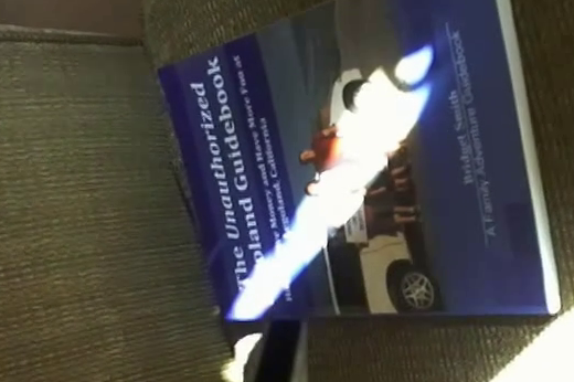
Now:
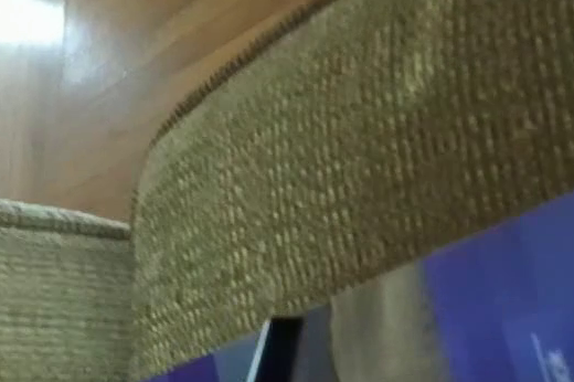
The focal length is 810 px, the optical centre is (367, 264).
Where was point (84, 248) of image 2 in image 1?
[116, 51]
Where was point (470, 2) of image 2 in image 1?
out of view
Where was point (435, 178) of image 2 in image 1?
out of view
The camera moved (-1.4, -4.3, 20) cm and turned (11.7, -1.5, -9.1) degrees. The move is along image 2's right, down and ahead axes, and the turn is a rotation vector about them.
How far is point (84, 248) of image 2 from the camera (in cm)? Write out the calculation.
Same point in image 1: (116, 51)
Lens distortion: small
Without the rotation = (116, 51) rotated by (-11.7, 1.5, 9.1) degrees = (170, 188)
Parallax in x = 170 - 84 = 86 px
Pixels from centre = 170 - 367 = -197 px
Depth = (focal length * move right - pixels from centre * move ahead) / parallax = (810 * (-1.4) - (-197) * 20) / 86 = (-1134 - (-3940)) / 86 = 2806 / 86 = 32.6 cm
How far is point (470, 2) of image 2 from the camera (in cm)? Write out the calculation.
Same point in image 1: out of view, so can't triangulate
Depth: about 20.9 cm
